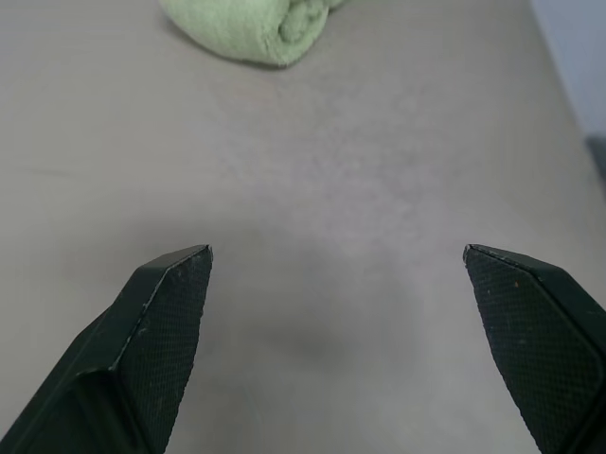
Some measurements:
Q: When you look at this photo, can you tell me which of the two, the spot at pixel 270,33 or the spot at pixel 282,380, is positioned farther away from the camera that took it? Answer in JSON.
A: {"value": "spot at pixel 270,33"}
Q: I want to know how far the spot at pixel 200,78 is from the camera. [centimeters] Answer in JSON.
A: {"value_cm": 25.5}
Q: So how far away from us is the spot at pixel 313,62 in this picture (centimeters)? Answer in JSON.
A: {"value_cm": 25.5}
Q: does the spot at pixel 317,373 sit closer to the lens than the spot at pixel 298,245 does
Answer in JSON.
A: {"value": true}
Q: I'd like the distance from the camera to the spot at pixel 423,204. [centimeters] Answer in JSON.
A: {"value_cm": 18.9}
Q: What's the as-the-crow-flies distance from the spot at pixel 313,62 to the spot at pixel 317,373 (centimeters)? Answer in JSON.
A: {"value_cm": 20.4}
